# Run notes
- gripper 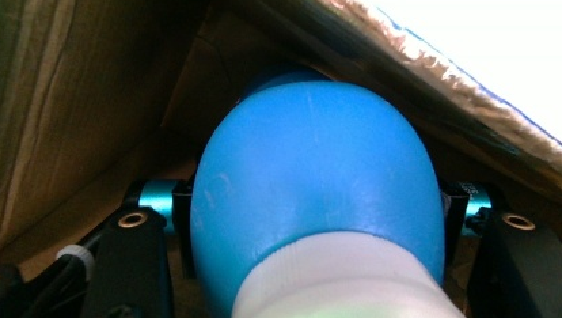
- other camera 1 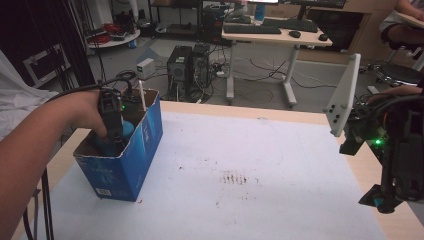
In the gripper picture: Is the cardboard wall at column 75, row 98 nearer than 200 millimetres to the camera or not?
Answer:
Yes.
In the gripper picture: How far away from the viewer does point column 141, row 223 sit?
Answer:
Approximately 73 millimetres.
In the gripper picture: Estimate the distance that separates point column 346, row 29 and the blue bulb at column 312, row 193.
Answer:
Approximately 34 millimetres.
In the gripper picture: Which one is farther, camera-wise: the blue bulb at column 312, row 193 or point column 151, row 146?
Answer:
Point column 151, row 146.
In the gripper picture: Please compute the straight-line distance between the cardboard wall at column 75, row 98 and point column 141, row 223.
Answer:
Approximately 43 millimetres.
